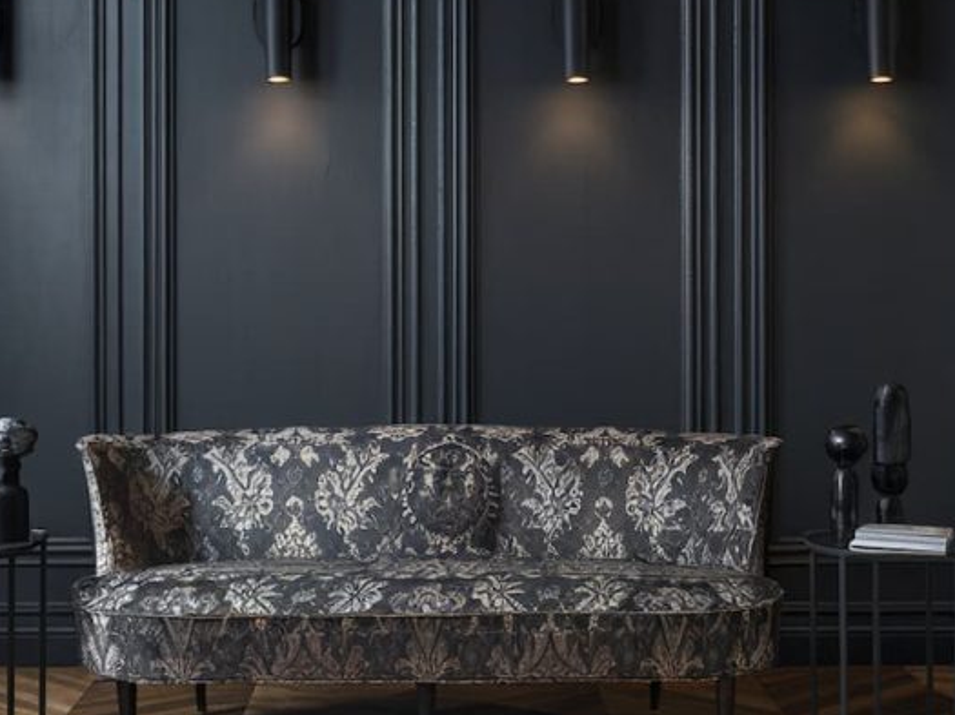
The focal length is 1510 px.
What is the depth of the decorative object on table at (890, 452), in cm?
384.6
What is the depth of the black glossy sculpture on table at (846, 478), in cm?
377.3
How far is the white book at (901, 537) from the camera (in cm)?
358.6
